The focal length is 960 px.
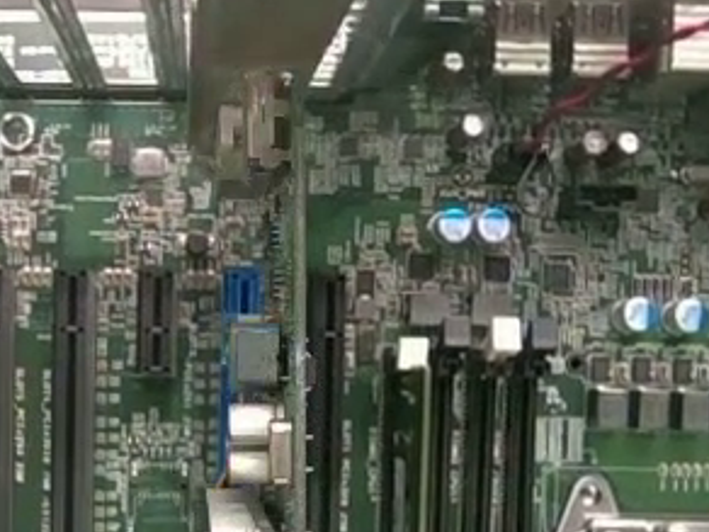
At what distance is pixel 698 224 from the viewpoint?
0.254 m

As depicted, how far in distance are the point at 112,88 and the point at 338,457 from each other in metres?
0.105

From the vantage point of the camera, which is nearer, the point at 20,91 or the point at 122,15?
the point at 122,15

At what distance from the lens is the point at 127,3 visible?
18.0 centimetres

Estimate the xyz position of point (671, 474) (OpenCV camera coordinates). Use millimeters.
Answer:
(78, 52, 247)

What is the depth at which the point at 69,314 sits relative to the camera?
223 millimetres

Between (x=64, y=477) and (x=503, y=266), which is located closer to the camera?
(x=64, y=477)

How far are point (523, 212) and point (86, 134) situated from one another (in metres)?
0.109

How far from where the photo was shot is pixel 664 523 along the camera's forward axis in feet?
0.792

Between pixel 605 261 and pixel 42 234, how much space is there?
13.9 cm

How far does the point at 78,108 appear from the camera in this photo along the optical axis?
235mm

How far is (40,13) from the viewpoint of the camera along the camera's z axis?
181mm

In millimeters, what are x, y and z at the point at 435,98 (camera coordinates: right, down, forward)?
(19, -40, 247)

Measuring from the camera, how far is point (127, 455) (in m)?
0.228

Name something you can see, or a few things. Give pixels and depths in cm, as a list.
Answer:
- green motherboard (83, 229): 23.2 cm

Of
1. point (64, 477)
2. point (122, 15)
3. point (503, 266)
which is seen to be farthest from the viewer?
point (503, 266)

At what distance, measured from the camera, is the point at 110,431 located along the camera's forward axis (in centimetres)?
22.8

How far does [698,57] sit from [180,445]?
0.477ft
